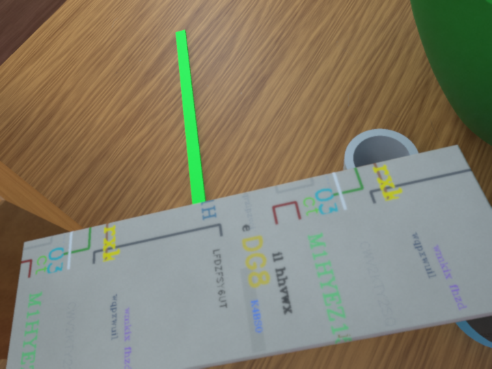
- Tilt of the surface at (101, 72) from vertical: 90°
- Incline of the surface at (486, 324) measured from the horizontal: 90°
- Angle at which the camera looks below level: 62°
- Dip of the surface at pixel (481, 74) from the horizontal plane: 72°
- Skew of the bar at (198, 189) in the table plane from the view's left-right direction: 81°
